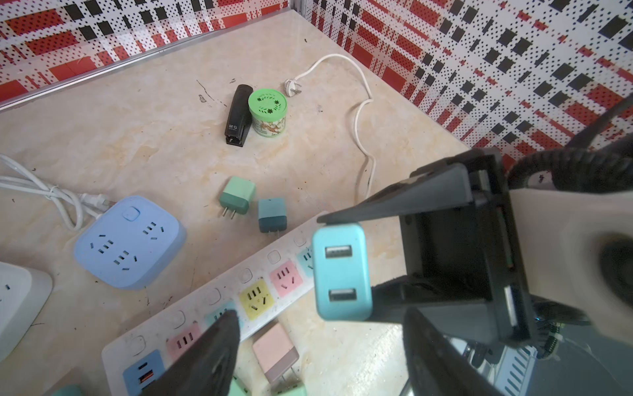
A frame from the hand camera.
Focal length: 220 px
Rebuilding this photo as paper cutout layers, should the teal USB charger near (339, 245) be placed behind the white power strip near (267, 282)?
no
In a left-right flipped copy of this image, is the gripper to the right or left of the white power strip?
left
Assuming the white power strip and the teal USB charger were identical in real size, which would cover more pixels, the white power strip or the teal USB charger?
the teal USB charger
